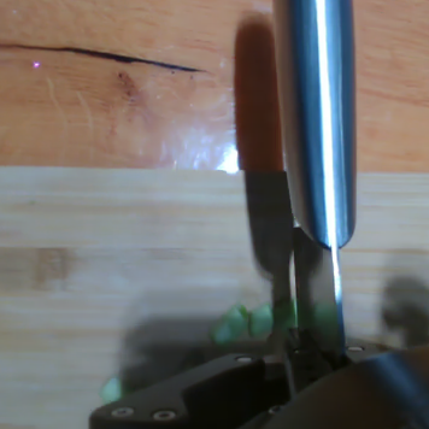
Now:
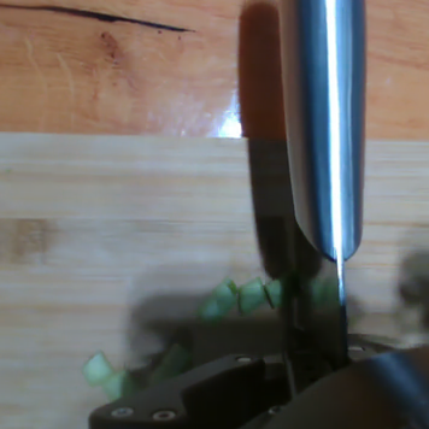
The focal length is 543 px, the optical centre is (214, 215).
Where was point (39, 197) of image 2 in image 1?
[59, 226]
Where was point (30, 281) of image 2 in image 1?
[50, 306]
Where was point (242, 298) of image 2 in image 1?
[253, 322]
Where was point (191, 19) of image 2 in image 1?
[202, 60]
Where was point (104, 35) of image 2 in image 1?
[121, 75]
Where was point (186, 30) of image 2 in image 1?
[197, 70]
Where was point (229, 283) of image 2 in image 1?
[240, 308]
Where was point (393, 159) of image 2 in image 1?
[393, 190]
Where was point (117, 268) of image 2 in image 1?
[133, 293]
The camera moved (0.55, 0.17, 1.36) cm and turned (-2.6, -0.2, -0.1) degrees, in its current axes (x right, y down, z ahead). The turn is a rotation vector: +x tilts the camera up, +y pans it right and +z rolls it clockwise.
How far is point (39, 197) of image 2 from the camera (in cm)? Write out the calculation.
Same point in image 1: (59, 226)
Lens distortion: small
Corrected for the turn = (59, 226) rotated by (2.6, 0.2, 0.1) degrees = (61, 201)
Shift in x = 61 - 39 = 22 px
Pixels from centre = 61 - 214 = -153 px
Depth = (focal length · move right - pixels from centre · move ahead) / shift = (543 · 0.55 - (-153) · 1.36) / 22 = (298.65 - (-208.08)) / 22 = 506.73 / 22 = 23.0 cm
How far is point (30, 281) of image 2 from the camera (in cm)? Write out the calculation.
Same point in image 1: (50, 306)
Lens distortion: small
Corrected for the turn = (50, 306) rotated by (2.6, 0.2, 0.1) degrees = (53, 280)
Shift in x = 53 - 30 = 23 px
Pixels from centre = 53 - 214 = -161 px
Depth = (focal length · move right - pixels from centre · move ahead) / shift = (543 · 0.55 - (-161) · 1.36) / 23 = (298.65 - (-218.96)) / 23 = 517.61 / 23 = 22.5 cm
